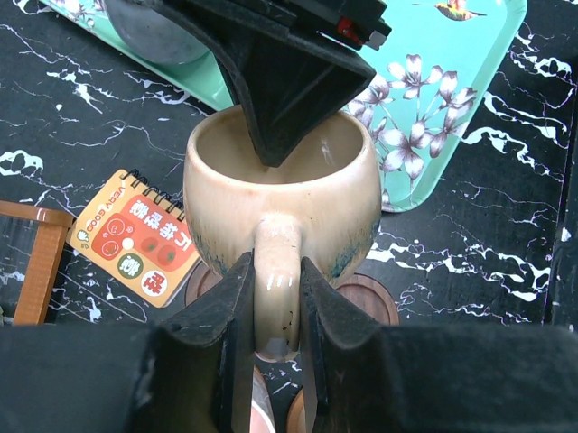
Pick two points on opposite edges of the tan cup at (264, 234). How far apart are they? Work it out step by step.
Real span: about 8.5 cm
Endpoints: (190, 230), (373, 240)
Span in the image = sqrt((373 - 190)^2 + (240 - 230)^2) = 183 px
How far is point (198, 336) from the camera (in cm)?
6.8
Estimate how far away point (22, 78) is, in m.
0.32
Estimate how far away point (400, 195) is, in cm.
34.4
